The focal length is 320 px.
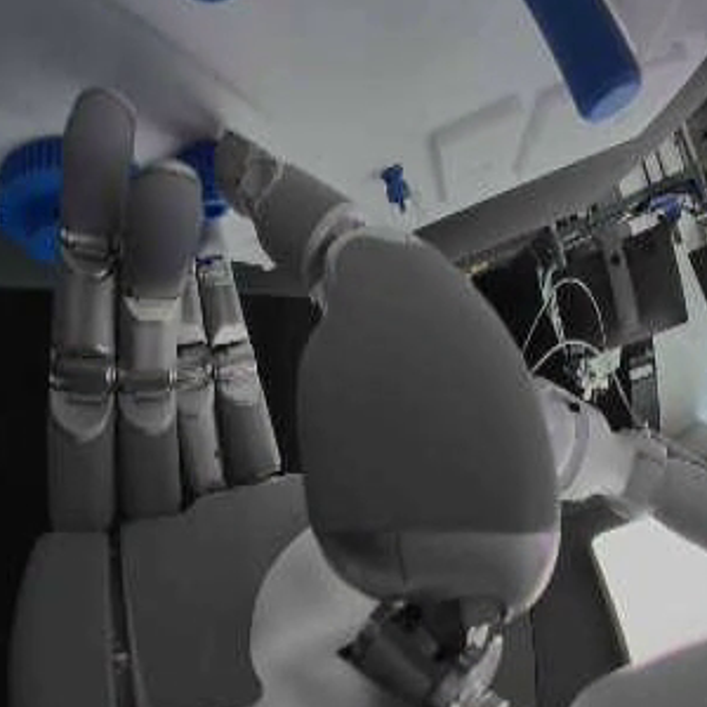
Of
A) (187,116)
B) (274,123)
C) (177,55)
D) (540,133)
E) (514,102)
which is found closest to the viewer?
(177,55)

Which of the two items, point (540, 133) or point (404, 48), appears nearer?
point (404, 48)

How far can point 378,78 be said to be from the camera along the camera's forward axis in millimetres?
99

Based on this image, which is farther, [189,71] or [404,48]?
[404,48]

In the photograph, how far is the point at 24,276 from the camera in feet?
0.420

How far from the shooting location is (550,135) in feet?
0.598

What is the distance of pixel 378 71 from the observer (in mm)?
95

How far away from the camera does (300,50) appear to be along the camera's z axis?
75mm

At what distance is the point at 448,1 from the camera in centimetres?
7.2

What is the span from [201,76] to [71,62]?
3.8cm

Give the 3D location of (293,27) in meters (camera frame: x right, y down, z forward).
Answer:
(-0.013, -0.071, 0.066)

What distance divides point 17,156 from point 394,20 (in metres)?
0.126

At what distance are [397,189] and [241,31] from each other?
0.397 ft

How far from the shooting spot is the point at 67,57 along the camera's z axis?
41mm

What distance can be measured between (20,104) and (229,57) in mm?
63

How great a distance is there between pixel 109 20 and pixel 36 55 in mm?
21

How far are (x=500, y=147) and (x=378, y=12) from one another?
131mm

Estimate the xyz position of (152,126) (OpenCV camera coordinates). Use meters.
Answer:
(-0.064, -0.059, 0.077)

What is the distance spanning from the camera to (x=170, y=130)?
0.083m

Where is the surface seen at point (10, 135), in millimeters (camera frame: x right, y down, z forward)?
(-100, -50, 47)

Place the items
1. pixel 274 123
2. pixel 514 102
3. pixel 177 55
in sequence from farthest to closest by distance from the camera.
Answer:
1. pixel 514 102
2. pixel 274 123
3. pixel 177 55

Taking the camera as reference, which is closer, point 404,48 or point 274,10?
point 274,10

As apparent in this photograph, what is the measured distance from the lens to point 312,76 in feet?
0.286
